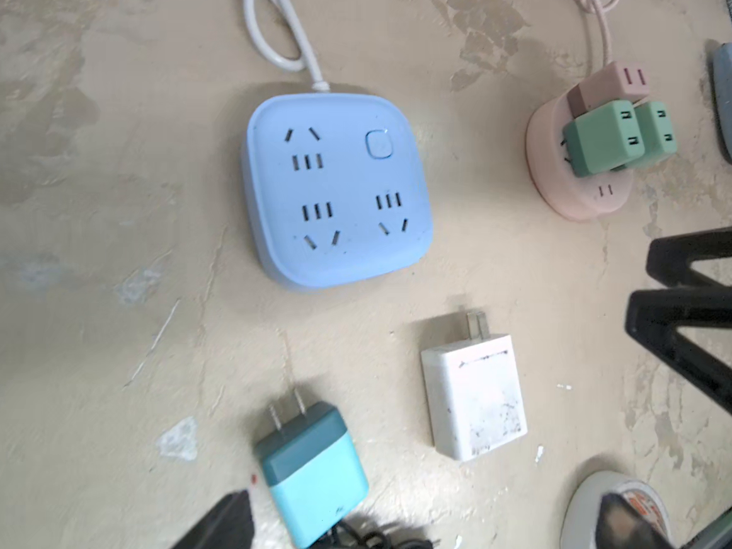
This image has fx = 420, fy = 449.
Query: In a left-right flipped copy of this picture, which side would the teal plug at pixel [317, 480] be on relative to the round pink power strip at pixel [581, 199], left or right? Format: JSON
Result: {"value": "right"}
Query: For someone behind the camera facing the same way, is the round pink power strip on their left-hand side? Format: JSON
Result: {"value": "no"}
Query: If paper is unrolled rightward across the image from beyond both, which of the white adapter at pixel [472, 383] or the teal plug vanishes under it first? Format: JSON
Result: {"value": "the teal plug"}
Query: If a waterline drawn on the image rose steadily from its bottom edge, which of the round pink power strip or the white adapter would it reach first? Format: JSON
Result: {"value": "the white adapter"}
